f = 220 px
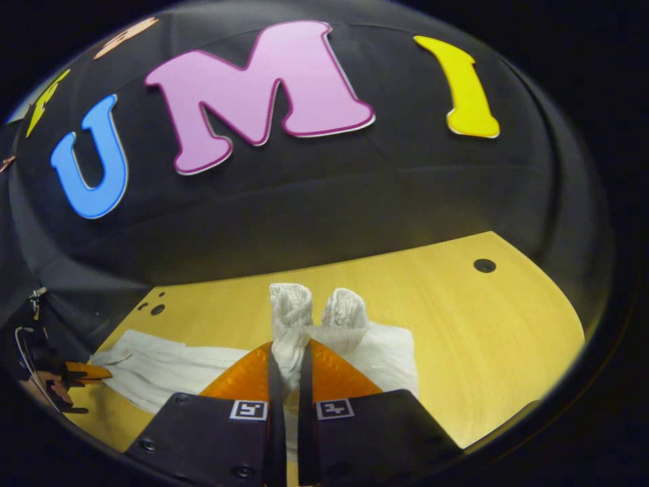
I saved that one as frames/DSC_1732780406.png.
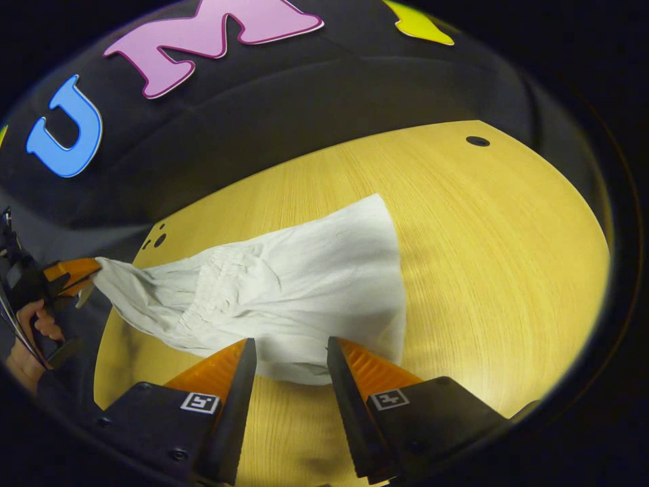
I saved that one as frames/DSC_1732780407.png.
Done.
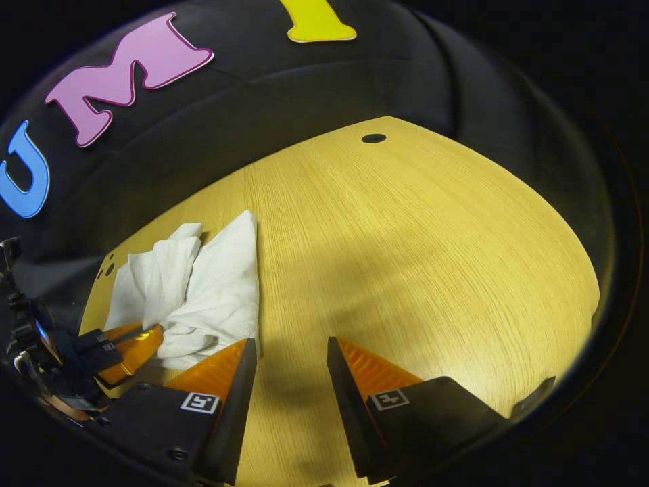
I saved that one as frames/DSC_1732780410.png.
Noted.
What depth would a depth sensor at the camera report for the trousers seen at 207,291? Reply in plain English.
Depth: 0.213 meters.
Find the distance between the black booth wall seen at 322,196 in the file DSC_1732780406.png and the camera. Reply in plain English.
Roughly 0.403 meters.
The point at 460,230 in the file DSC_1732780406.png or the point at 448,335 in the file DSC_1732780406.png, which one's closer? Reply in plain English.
The point at 448,335 in the file DSC_1732780406.png is closer.
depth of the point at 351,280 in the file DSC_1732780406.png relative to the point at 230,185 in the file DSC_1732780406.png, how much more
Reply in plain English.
By about 0.058 meters.
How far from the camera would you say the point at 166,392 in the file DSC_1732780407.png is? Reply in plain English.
Depth: 0.052 meters.
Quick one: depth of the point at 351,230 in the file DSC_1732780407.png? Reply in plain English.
Depth: 0.243 meters.
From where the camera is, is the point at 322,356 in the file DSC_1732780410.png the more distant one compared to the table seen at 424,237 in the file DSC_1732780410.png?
no
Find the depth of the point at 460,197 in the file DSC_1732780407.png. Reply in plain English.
It's roughly 0.243 meters from the lens.
